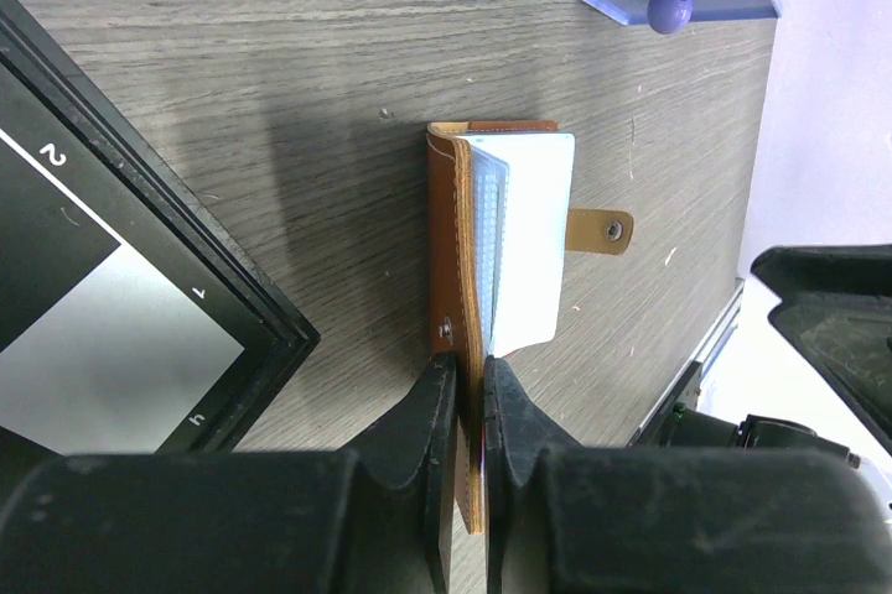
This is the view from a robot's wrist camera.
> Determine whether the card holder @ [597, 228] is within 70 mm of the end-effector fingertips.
no
